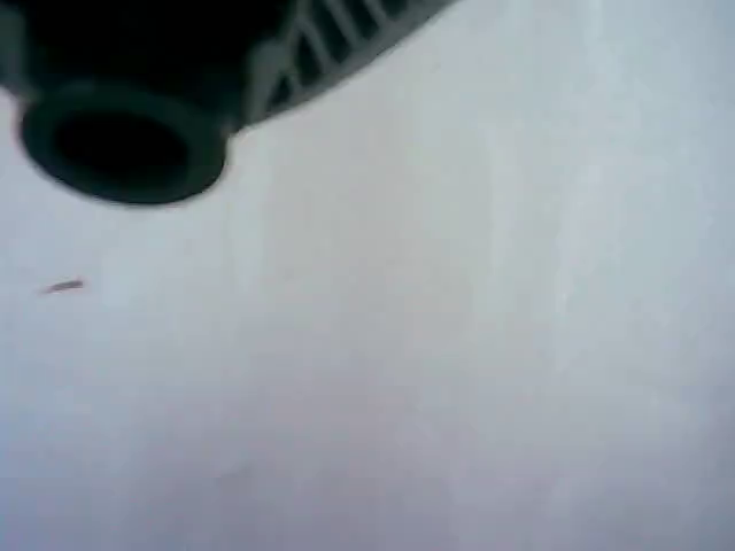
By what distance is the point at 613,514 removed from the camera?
0.23 m

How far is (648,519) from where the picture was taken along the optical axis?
0.23 m

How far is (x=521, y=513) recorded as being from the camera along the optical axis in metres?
0.24

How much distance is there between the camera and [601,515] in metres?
0.23

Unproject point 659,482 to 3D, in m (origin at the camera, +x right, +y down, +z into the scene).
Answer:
(0.124, 0.091, 0.229)

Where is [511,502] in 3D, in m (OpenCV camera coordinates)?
(0.060, 0.103, 0.237)

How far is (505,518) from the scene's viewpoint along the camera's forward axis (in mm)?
238

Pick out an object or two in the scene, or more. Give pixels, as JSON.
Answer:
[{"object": "black sleeve", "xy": [121, 142]}]

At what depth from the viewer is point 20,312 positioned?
0.817 feet

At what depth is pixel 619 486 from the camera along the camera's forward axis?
9.11 inches

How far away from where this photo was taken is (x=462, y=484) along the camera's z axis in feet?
0.78
